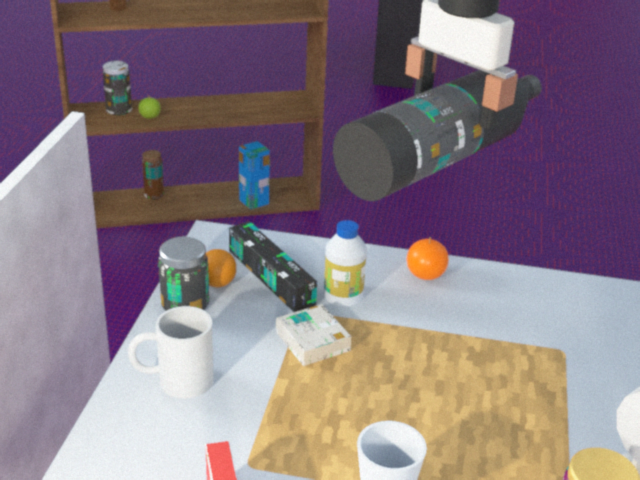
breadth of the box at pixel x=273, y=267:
0.05 m
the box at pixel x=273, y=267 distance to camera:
1.38 m
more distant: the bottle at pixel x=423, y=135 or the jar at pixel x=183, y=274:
the jar
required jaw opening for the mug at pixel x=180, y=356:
0.10 m
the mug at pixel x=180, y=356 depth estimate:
1.17 m
